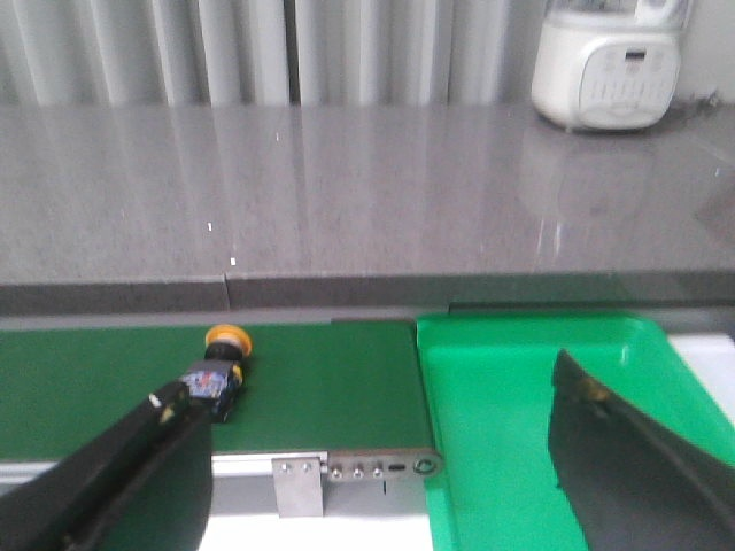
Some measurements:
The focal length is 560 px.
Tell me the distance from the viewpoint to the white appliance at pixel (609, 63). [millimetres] about 873 mm
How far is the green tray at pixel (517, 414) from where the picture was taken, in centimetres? about 53.0 cm
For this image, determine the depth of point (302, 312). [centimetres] about 57.9 cm
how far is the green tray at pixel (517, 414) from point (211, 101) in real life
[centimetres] about 85.5 cm
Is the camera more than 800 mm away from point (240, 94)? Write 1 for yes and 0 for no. 1
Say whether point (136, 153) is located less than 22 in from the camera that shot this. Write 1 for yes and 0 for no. 0
